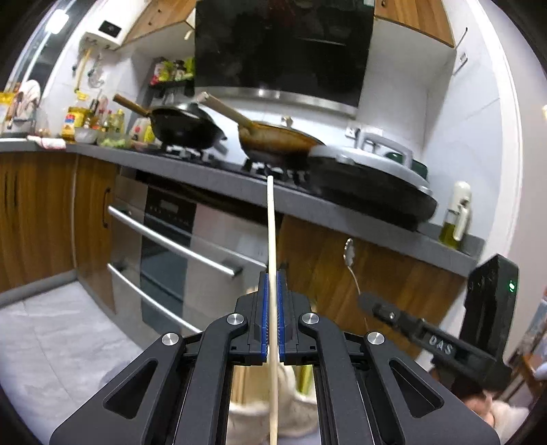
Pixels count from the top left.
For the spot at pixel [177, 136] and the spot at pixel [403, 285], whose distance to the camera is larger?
The spot at pixel [177, 136]
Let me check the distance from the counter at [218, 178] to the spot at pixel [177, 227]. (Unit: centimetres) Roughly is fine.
Roughly 18cm
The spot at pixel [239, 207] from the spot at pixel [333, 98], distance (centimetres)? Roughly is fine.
Roughly 69cm
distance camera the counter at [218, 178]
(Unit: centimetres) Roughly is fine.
Roughly 41cm
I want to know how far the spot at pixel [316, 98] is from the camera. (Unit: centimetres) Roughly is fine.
Roughly 82cm
